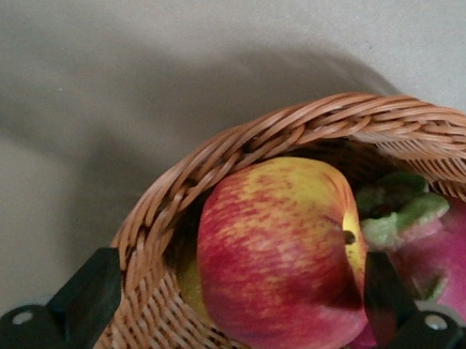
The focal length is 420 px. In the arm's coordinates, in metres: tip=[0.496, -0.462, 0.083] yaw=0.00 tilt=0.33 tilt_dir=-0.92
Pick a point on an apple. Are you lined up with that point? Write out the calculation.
Apple: at (281, 245)
Where the gripper would land: (243, 276)
Gap right in the image ~ 0.012 m
Gap up in the image ~ 0.024 m
Image right, in the arm's axes = (cos(yaw), sin(yaw)) = (cos(0.00), sin(0.00)) = (1.000, 0.000)
Image up, in the arm's axes = (-sin(yaw), cos(yaw)) = (0.000, 1.000)
Move = gap right * image right + gap up * image up = 0.012 * (1.000, 0.000) + 0.024 * (0.000, 1.000) = (0.012, 0.024) m
Goal = tip + move = (0.496, -0.462) + (0.012, 0.024) = (0.508, -0.438) m
Distance to move = sqrt(0.012**2 + 0.024**2) = 0.027 m
Lined up (within 0.02 m)? 0.027 >= 0.02, so no
